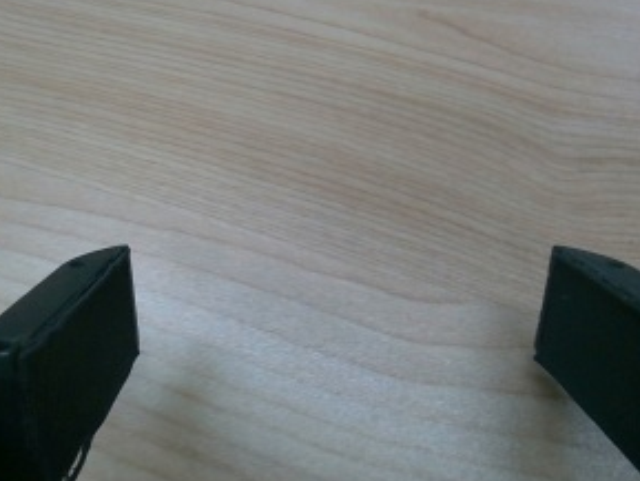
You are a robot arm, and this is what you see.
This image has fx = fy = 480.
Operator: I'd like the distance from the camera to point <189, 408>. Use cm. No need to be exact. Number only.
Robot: 10
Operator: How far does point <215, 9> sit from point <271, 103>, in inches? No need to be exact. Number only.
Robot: 2
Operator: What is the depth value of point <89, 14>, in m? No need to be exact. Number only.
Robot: 0.17
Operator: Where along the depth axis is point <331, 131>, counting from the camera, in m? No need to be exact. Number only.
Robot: 0.14
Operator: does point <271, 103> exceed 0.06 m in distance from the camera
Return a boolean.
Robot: true
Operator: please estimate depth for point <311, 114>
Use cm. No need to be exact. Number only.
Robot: 14
